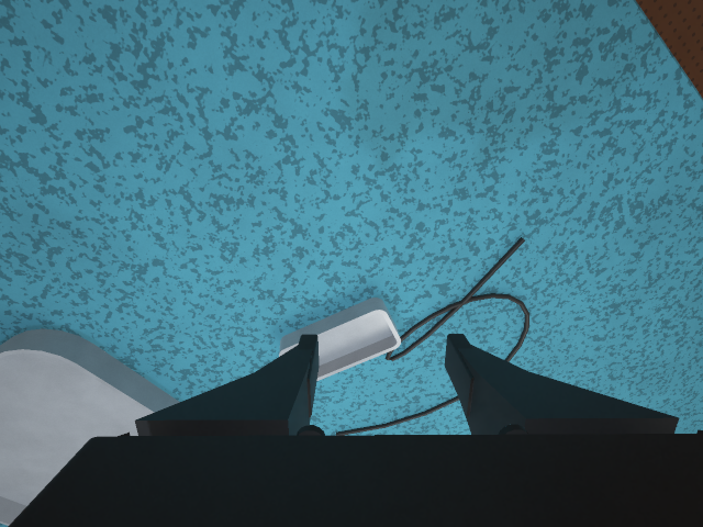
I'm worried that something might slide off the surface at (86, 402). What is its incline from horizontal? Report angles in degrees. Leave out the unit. 0
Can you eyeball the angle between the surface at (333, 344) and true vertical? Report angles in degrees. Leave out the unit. 90
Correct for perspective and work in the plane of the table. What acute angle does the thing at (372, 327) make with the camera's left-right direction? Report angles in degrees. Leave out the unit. 25
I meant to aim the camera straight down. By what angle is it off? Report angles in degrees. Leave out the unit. 31
